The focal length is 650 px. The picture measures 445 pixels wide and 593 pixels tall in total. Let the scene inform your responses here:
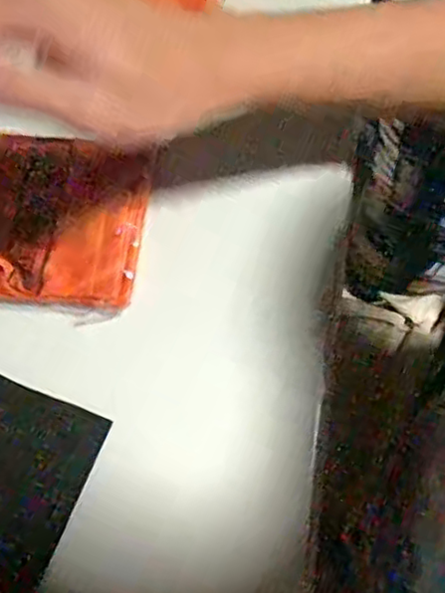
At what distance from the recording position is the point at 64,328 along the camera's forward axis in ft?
1.392

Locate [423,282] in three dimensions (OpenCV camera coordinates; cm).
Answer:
(33.5, -2.5, 105.7)

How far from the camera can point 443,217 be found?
90.3 cm

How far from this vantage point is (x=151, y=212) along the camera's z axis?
1.431ft

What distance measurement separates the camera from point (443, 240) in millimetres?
964

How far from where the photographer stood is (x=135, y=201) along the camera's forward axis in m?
0.435

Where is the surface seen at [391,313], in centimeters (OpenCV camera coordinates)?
(16.1, 1.6, 60.5)

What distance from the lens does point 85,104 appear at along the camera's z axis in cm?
27.6

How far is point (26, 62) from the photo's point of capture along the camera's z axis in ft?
0.872

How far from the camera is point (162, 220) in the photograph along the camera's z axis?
43.8 cm

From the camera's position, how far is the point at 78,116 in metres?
0.277

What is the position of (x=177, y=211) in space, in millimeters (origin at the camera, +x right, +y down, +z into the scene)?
(-30, -58, 439)
